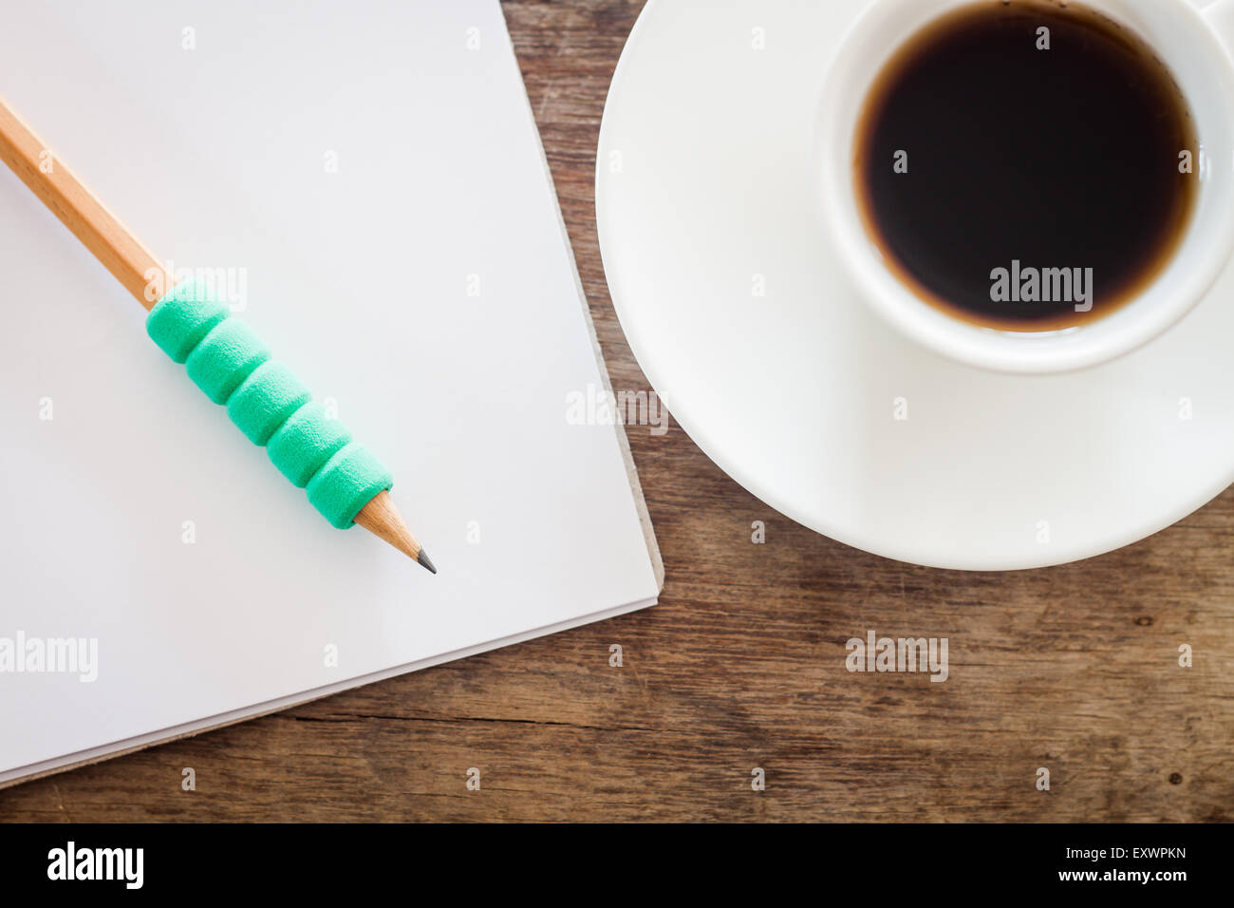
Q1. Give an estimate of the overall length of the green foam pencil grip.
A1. I'd put the green foam pencil grip at 41 mm.

